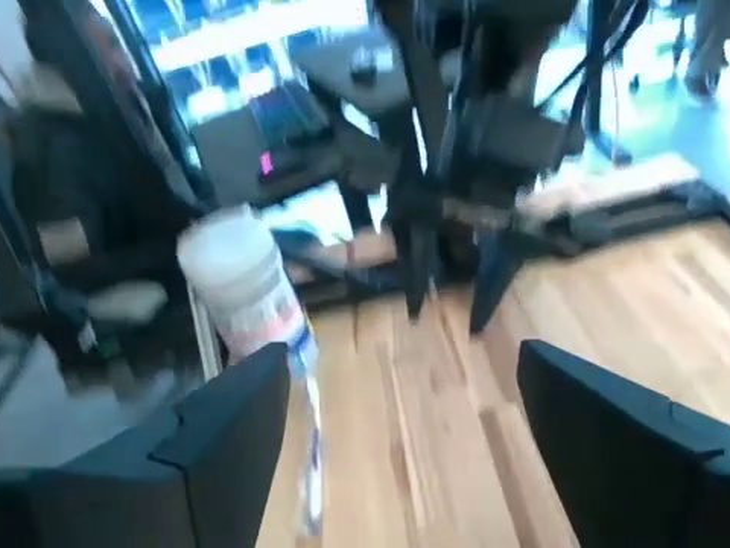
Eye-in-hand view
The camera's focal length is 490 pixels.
what depth is the spot at pixel (361,40) at
1300 millimeters

I need to know which of the spot at pixel (718,149) and the spot at pixel (545,417) is farther from the camera.
the spot at pixel (718,149)

What's the extra depth of the spot at pixel (606,323) beyond the spot at pixel (422,501)?
112 millimeters

What depth does the camera see the spot at pixel (396,346) at?
653 millimeters

does the spot at pixel (251,218) exceed 1400 millimeters in distance from the camera
(yes/no)
no

how far away is the spot at pixel (606,323) from the spot at pixel (396,346)
260 millimeters

